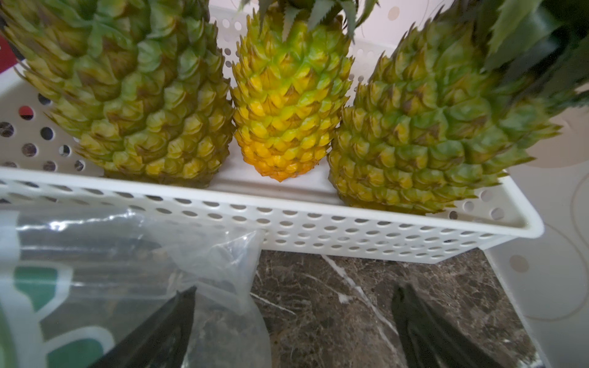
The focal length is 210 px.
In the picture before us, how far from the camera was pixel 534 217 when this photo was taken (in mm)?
134

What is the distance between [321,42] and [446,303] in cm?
21.3

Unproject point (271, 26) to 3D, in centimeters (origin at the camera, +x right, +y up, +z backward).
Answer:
(-1.3, 8.3, -11.7)

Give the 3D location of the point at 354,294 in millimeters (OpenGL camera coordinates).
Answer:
(49, -84, -167)

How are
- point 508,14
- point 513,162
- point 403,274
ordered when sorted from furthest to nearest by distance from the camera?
1. point 403,274
2. point 513,162
3. point 508,14

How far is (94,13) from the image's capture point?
0.091 metres

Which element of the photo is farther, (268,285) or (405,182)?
(268,285)

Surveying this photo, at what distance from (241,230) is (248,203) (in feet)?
0.142

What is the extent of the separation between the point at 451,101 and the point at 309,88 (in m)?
0.077

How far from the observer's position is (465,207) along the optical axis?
16.5 cm

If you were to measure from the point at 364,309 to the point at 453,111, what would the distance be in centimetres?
14.1

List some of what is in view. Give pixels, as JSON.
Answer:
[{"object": "basket", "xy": [286, 198]}]

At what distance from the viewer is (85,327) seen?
0.127m

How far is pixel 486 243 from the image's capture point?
146mm

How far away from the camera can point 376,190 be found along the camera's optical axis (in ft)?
0.505

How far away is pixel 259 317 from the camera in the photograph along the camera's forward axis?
14.7 centimetres

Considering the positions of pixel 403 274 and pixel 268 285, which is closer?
pixel 268 285

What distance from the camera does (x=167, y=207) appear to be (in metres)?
0.123
